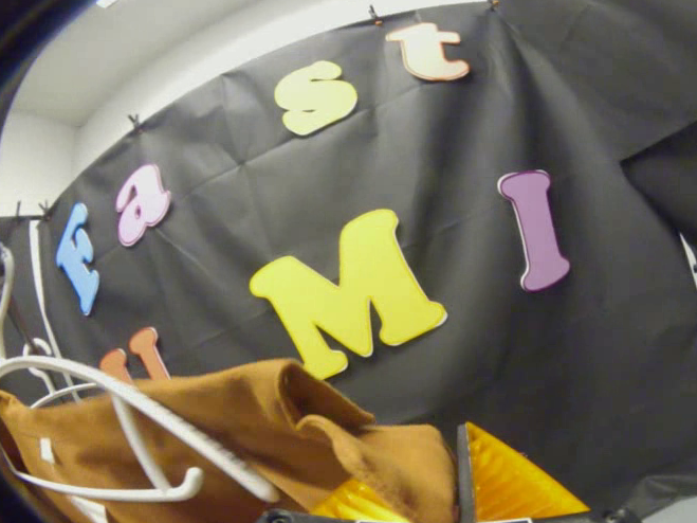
sensor-to-point <240, 123> distance (mm) ... 835
depth of point <432, 260> (mm) ... 679
point <521, 361> camera depth (mm) ... 616
